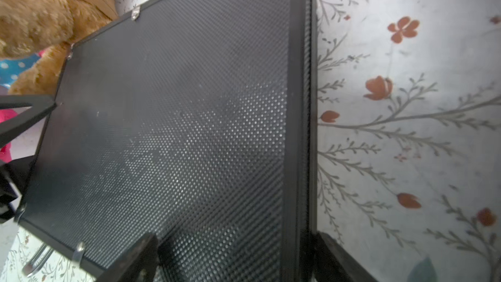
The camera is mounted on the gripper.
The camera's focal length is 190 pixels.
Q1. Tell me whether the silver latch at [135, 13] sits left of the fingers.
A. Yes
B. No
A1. A

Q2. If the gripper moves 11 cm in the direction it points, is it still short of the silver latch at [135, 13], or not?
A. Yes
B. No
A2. A

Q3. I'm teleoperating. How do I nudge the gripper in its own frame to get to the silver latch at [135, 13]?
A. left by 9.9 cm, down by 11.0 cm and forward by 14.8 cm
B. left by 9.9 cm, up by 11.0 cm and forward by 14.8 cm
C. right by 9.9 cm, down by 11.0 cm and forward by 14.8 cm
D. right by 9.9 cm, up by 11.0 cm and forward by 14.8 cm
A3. B

